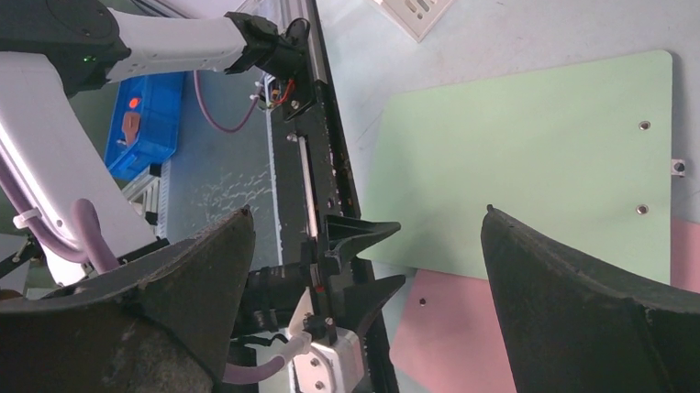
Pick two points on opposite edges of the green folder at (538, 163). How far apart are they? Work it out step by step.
Physical size ≈ 31.1 cm
Opposite edges: (372, 161), (669, 166)
Size in the image = √((669 - 372)² + (166 - 161)²) = 297 px
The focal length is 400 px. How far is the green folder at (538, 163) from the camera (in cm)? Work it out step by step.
Distance from the camera = focal length × physical size / size in the image = 400 × 31.1 / 297 = 41.9 cm
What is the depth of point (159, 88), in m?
0.91
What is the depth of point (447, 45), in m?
0.50
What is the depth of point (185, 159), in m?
0.85
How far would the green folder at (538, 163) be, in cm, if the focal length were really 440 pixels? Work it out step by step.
Distance from the camera = focal length × physical size / size in the image = 440 × 31.1 / 297 = 46.1 cm
